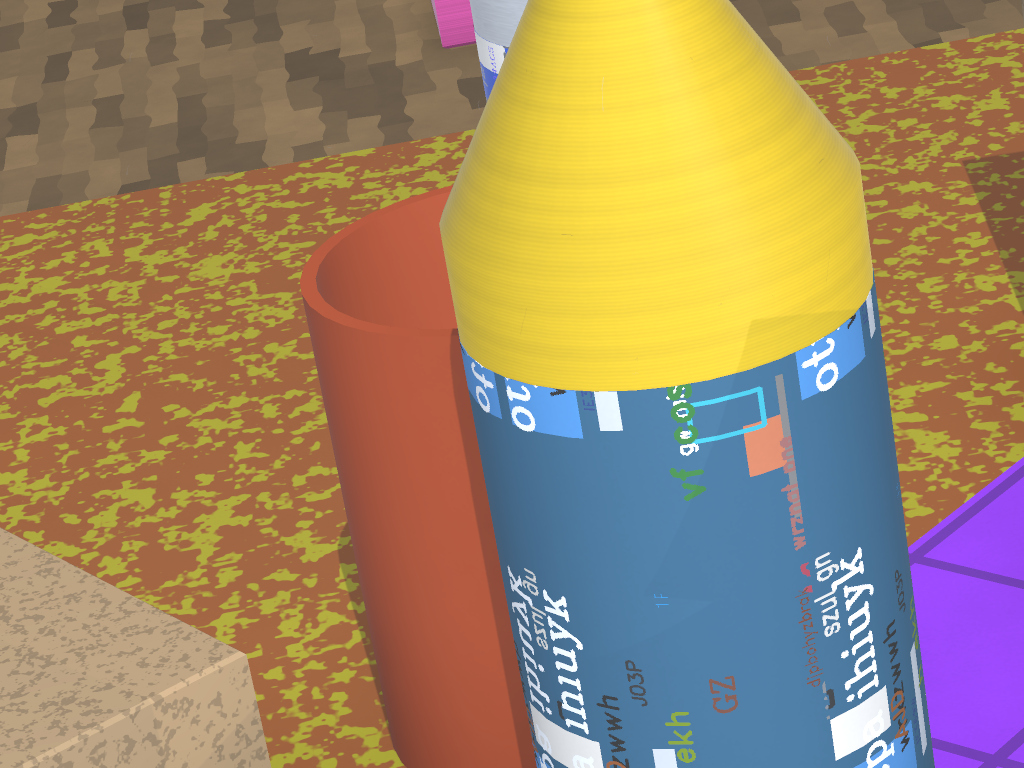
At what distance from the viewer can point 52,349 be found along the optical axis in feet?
2.843

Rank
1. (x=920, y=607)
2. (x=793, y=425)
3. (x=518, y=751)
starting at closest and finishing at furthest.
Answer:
(x=793, y=425)
(x=518, y=751)
(x=920, y=607)

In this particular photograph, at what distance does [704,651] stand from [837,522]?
30mm

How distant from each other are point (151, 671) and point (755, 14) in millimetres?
2820

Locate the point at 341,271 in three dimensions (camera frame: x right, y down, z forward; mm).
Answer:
(-33, -21, 637)

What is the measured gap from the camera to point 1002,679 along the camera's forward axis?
0.643 m

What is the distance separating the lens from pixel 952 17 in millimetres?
3283

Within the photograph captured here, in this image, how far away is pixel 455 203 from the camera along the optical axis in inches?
21.18

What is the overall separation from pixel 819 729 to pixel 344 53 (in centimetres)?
296.5

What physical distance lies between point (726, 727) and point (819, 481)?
0.145ft

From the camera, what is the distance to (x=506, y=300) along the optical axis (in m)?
0.525

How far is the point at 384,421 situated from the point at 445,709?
0.198 ft

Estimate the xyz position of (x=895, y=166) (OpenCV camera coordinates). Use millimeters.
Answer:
(102, -58, 888)

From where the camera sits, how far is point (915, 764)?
570mm

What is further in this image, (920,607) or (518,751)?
(920,607)

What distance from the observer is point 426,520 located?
1.993 ft

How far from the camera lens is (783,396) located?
0.525 m

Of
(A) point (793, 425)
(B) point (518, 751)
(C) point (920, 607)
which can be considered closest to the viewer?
(A) point (793, 425)

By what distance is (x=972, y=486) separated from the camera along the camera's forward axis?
0.717 m

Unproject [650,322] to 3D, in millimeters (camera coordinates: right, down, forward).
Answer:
(21, -9, 515)

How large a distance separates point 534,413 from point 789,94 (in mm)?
65

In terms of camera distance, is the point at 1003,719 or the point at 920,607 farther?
the point at 920,607

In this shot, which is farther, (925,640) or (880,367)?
(925,640)
